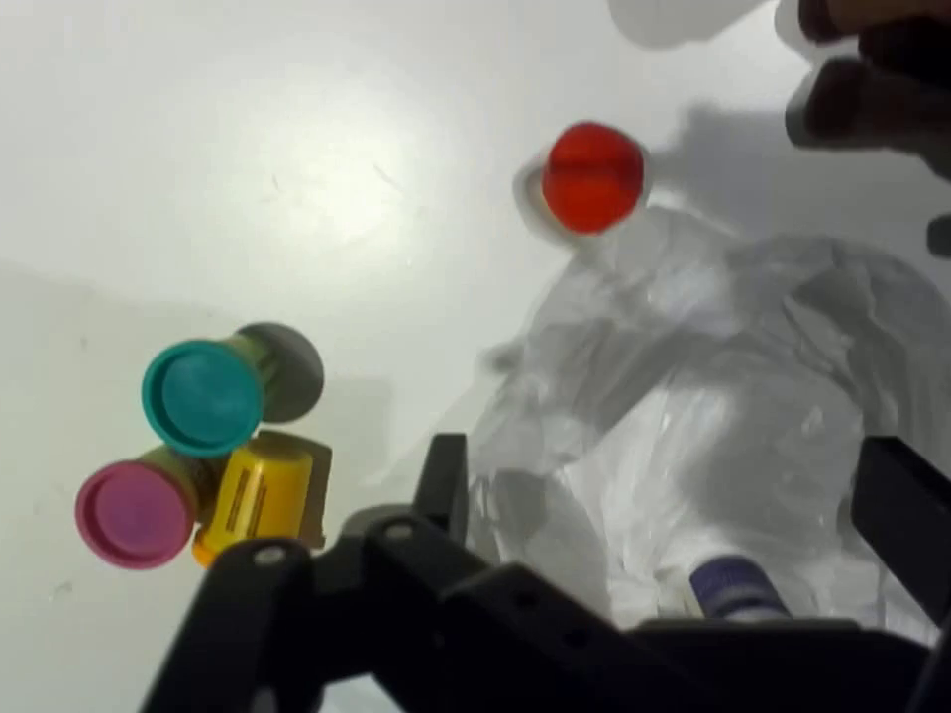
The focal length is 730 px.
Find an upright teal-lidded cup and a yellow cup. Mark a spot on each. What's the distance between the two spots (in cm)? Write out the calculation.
Upright teal-lidded cup: at (206, 396), depth ~ 31.8 cm
Yellow cup: at (259, 496), depth ~ 33.9 cm
Difference in the image plane ~ 5.0 cm
Depth difference = 33.9 - 31.8 = 2.1 cm
Straight-line distance = sqrt(difference in the image plane**2 + depth difference**2) = sqrt(5.0**2 + 2.1**2) = 5.4 cm
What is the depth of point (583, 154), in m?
0.300
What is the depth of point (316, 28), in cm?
32.8
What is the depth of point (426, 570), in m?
0.104
